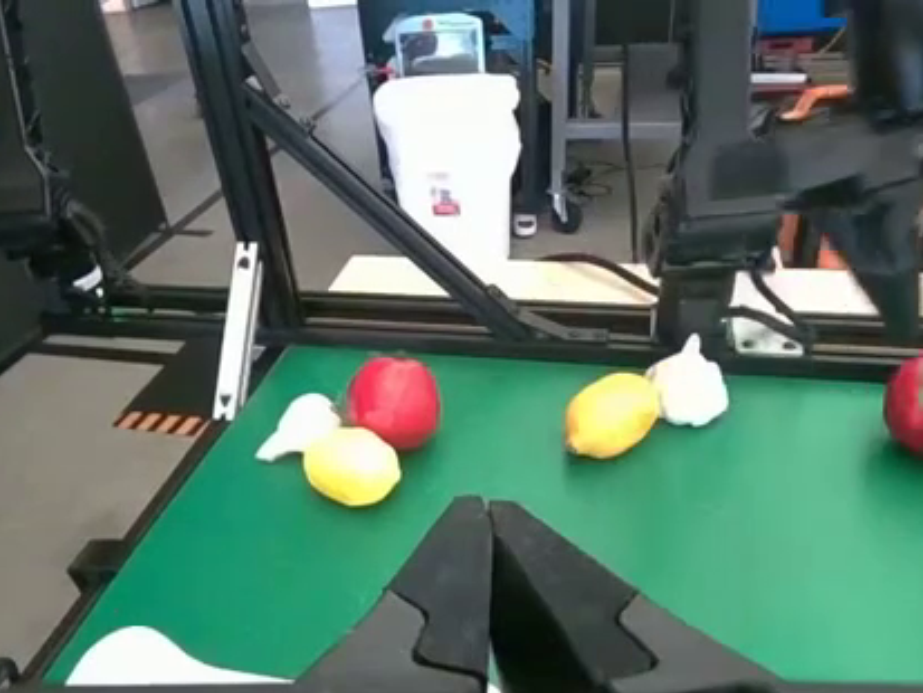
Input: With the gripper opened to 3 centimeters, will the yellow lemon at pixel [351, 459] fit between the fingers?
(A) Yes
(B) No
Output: (B)
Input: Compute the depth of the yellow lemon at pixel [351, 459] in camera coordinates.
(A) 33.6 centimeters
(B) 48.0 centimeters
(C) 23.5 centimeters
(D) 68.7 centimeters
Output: (B)
